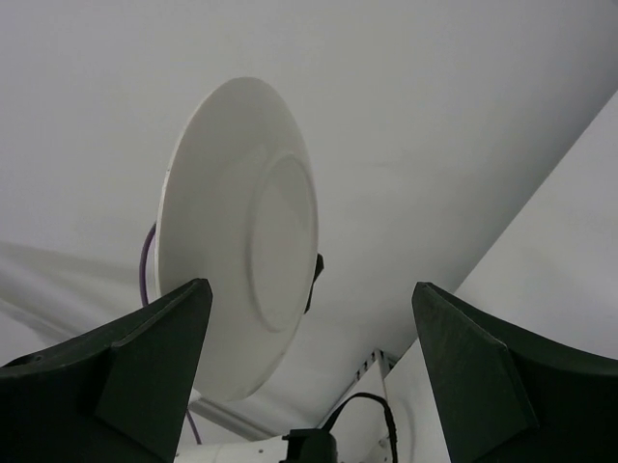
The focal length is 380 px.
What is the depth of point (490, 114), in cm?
69.6
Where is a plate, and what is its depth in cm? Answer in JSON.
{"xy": [237, 222], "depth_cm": 19.0}
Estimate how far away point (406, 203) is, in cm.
75.8
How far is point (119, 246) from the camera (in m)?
0.830
